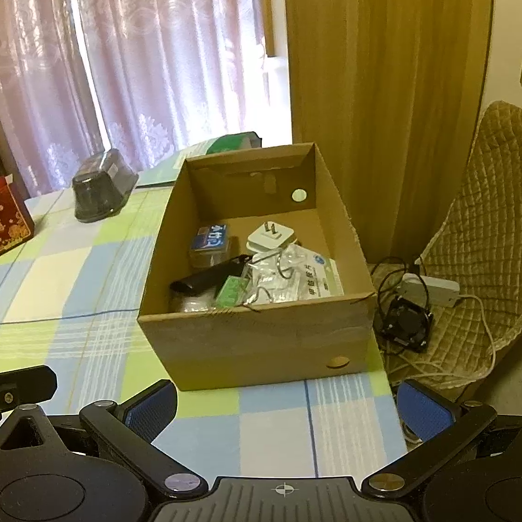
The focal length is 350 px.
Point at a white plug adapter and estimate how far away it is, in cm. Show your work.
Pixel: (271, 237)
Endpoints: (247, 242), (293, 230)
Span in pixels = √((293 − 247)² + (242 − 230)²) = 48 px
Actual span ≈ 7.0 cm
Depth = focal length × actual span ÷ span in pixels = 350 × 7.0 ÷ 48 = 51.0 cm
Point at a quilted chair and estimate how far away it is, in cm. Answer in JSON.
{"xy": [513, 237], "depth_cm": 60.5}
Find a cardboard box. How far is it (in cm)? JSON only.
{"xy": [257, 335], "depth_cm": 31.1}
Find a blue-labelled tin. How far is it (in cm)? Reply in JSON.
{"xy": [211, 242], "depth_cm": 48.8}
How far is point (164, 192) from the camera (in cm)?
69.1
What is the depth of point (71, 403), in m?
0.37
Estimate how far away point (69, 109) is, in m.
1.25
